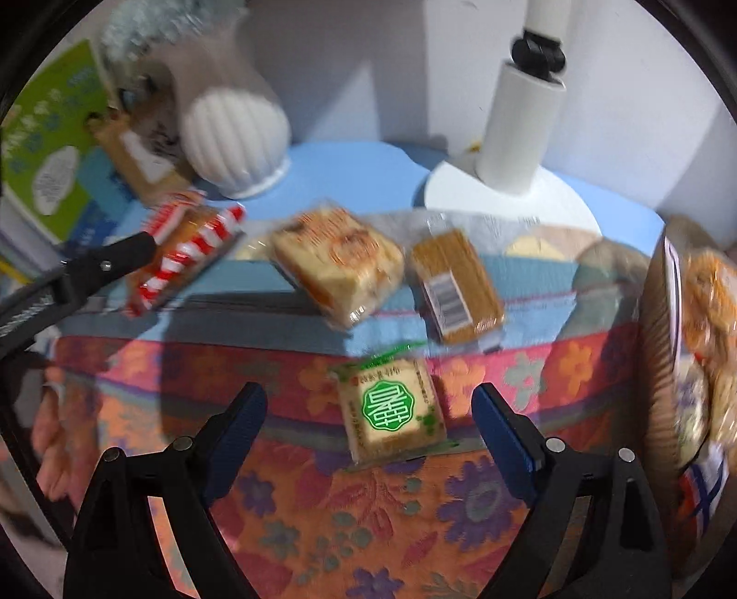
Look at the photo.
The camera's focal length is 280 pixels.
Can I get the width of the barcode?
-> 1.7 centimetres
